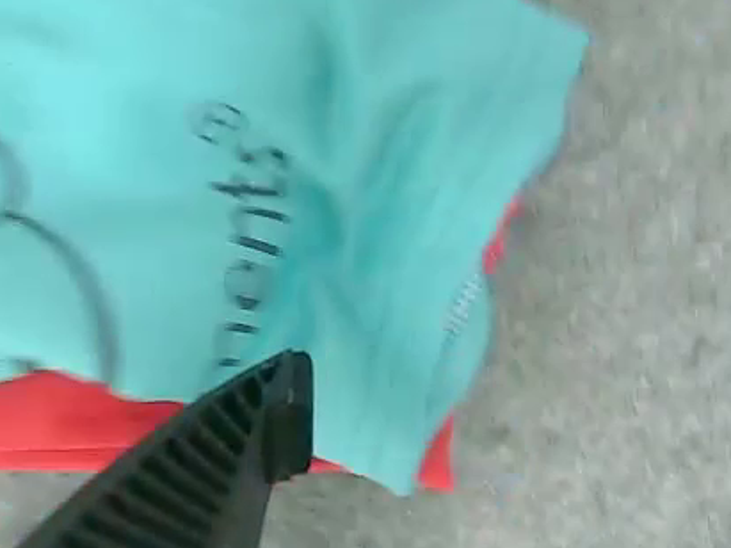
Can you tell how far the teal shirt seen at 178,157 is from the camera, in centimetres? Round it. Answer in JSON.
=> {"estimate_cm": 19}
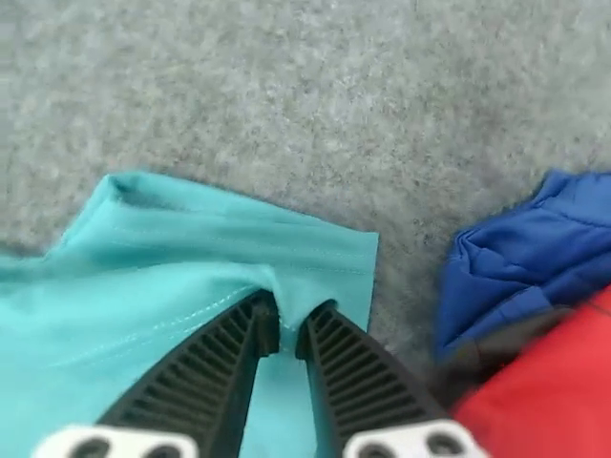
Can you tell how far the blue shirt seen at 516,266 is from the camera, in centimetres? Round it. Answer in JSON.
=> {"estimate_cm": 18}
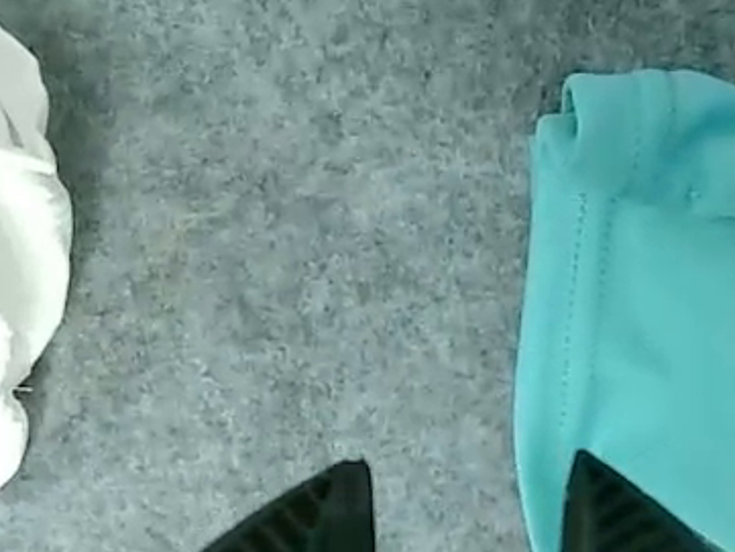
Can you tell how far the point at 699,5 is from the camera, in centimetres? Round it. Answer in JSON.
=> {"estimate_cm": 20}
